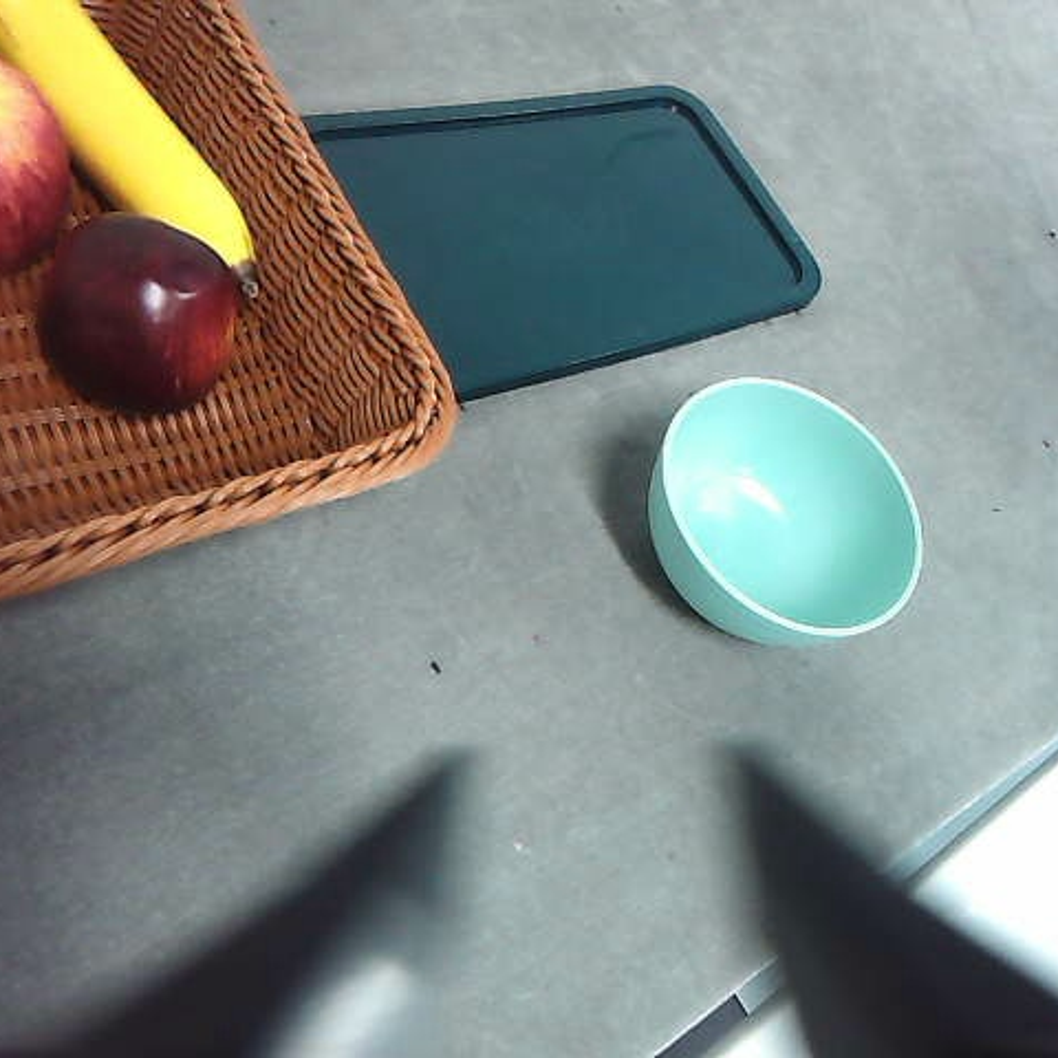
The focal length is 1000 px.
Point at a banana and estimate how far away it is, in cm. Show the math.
Location: (131, 148)
Endpoints: (82, 165), (158, 104)
Span in pixels = √((158 − 82)² + (165 − 104)²) = 97 px
Real span ≈ 3.7 cm
Distance from the camera = focal length × real span / span in pixels = 1000 × 3.7 / 97 = 38.1 cm
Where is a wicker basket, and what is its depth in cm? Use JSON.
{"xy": [23, 486], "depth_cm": 34.2}
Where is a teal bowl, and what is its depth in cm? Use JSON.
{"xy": [783, 512], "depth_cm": 46.8}
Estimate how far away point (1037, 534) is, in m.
0.540
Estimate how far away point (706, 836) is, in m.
0.384
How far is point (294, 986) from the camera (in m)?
0.074
